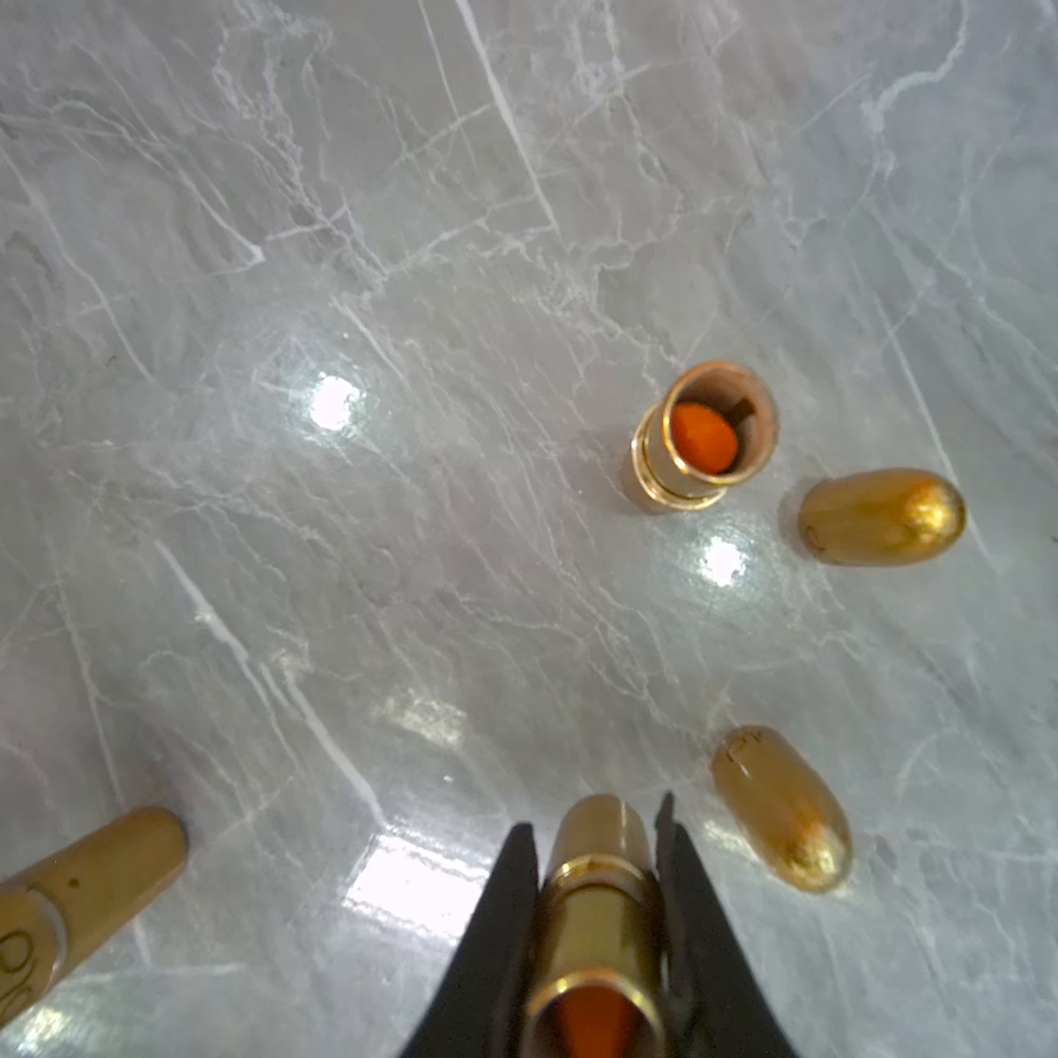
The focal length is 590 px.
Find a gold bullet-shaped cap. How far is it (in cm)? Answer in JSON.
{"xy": [602, 923], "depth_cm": 7.1}
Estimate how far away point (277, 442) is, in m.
0.137
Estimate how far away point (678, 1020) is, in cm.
6.7
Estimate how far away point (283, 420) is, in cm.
13.7
